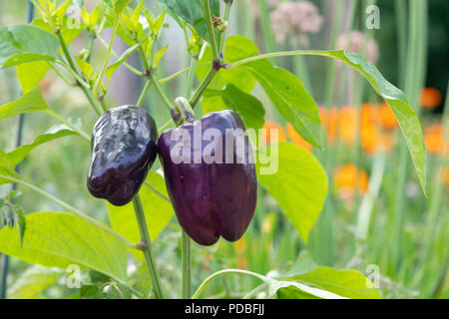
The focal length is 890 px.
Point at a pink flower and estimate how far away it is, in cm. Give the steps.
Location: (359, 45)
Edge pixels: (338, 36), (378, 53)
Span in pixels = √((378 − 338)² + (53 − 36)²) = 43 px
Actual span ≈ 5.5 cm
Depth = focal length × actual span / span in pixels = 890 × 5.5 / 43 = 113.8 cm
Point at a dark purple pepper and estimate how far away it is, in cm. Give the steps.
Location: (211, 181)
Edge pixels: (203, 117), (218, 239)
Span in pixels = √((218 − 203)² + (239 − 117)²) = 123 px
Actual span ≈ 8.2 cm
Depth = focal length × actual span / span in pixels = 890 × 8.2 / 123 = 59.3 cm
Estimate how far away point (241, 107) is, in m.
0.705
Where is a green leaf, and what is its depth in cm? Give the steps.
Location: (395, 106)
Edge pixels: (345, 51), (425, 193)
Span in pixels = √((425 − 345)² + (193 − 51)²) = 163 px
Actual span ≈ 10.8 cm
Depth = focal length × actual span / span in pixels = 890 × 10.8 / 163 = 59.0 cm
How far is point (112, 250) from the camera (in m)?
0.702
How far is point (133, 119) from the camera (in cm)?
59.3
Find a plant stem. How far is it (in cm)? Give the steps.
Location: (148, 247)
Edge pixels: (136, 195), (160, 298)
Span in pixels = √((160 − 136)² + (298 − 195)²) = 106 px
Actual span ≈ 7.8 cm
Depth = focal length × actual span / span in pixels = 890 × 7.8 / 106 = 65.5 cm
